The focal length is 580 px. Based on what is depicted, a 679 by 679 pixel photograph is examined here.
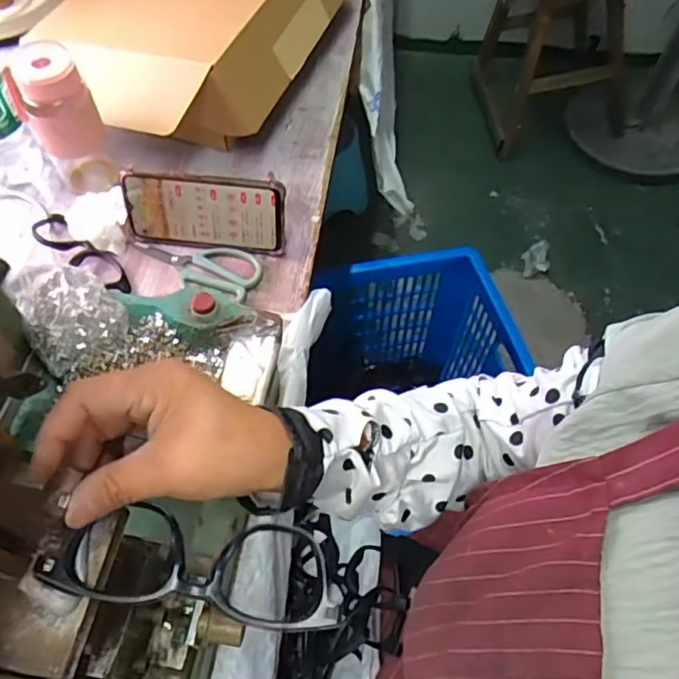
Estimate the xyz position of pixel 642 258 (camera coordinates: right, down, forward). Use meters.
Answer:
(0.847, -0.227, 1.615)

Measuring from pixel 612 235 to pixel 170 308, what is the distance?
59.90 inches

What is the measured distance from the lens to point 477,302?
1.097 metres

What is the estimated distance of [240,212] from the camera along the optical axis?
59.5 centimetres

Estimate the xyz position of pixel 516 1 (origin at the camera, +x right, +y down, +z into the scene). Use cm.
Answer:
(52.4, -100.1, 170.7)

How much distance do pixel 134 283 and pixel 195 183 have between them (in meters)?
0.125

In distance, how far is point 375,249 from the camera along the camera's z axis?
170.0 cm

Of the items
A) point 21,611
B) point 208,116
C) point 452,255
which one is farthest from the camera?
point 452,255

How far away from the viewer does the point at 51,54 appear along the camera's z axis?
561 mm

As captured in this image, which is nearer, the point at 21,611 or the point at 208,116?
the point at 21,611

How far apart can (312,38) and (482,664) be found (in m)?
0.800

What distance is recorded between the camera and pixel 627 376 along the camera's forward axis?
0.906 ft

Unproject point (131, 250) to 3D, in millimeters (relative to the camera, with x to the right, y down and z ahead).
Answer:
(-223, -96, 621)

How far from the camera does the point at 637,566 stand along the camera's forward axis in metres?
0.241

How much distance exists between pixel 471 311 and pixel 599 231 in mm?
769

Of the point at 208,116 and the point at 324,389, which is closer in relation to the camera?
the point at 208,116

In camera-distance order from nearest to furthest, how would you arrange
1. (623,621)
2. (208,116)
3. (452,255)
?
(623,621), (208,116), (452,255)

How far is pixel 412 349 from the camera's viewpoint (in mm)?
1350

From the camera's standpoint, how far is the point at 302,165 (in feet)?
2.322

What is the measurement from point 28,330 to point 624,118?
6.095 feet

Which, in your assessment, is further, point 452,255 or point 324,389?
point 324,389

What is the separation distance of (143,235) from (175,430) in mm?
417

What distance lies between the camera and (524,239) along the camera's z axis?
1653 millimetres
